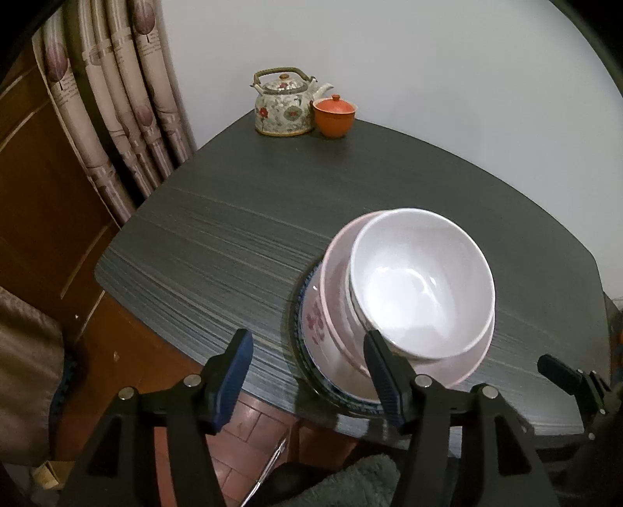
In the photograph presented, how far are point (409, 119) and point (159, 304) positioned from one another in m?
0.581

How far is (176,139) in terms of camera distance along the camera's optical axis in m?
0.673

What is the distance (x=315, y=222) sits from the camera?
0.313m

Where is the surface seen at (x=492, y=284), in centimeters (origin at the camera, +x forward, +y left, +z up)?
(13.4, -13.1, -1.1)

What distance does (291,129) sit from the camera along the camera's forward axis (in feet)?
1.350

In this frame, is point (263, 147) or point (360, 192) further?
point (263, 147)

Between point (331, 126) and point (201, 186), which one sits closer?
point (201, 186)

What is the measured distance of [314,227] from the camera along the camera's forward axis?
0.309 m

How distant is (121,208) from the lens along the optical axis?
0.591 m

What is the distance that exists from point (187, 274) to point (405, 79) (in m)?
0.538

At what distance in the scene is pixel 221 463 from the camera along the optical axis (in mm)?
519

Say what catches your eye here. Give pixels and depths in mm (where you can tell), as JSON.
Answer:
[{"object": "white bowl", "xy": [422, 281], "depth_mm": 173}, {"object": "pink flowered bowl", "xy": [331, 312], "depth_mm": 144}, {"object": "flowered teapot", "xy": [284, 103], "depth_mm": 366}, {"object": "wooden cabinet", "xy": [42, 194]}, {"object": "blue-patterned plate", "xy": [307, 351], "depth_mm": 191}, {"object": "orange lidded cup", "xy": [334, 115], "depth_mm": 366}]

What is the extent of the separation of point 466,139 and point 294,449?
75.0 centimetres

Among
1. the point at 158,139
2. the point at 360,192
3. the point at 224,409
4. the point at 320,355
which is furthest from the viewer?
the point at 158,139

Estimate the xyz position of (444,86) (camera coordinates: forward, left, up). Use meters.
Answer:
(0.322, -0.277, 0.369)

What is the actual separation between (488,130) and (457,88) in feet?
0.370

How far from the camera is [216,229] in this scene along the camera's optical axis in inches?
12.01

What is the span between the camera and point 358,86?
1.347ft
